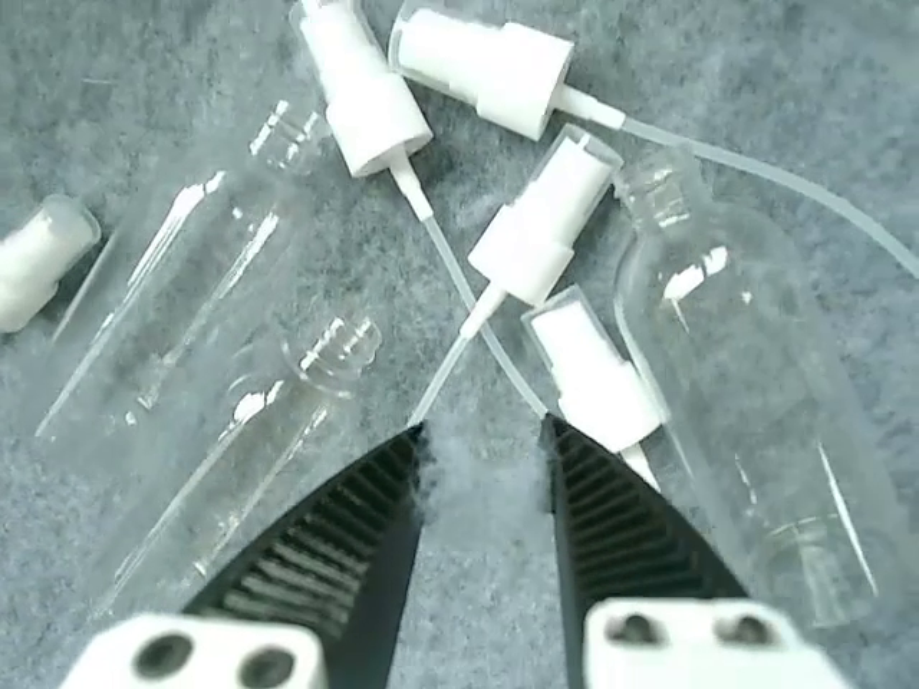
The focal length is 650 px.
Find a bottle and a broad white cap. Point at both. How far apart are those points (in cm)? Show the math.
Bottle: pixel (725, 333), depth ≈ 17.6 cm
Broad white cap: pixel (509, 71), depth ≈ 15.3 cm
Offset in the image plane ≈ 8.6 cm
Depth offset = 17.6 − 15.3 = 2.3 cm
Straight-line distance = √(offset in the image plane² + depth offset²) = √(8.6² + 2.3²) = 8.9 cm
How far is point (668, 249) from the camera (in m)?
0.17
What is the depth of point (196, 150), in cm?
18.9
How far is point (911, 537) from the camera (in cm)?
18.0
